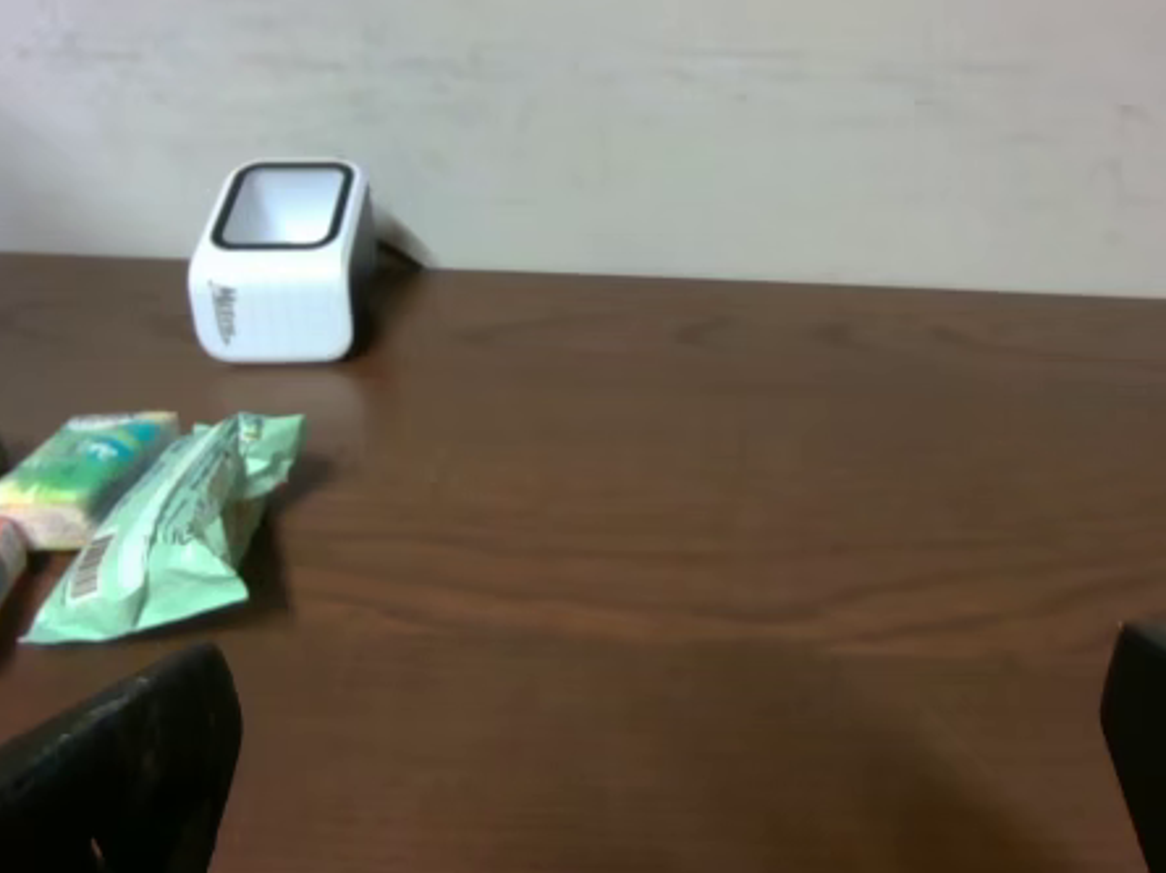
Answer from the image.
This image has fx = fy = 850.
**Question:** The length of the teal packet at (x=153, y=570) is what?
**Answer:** 10.5 centimeters

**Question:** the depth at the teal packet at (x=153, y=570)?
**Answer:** 29.8 centimeters

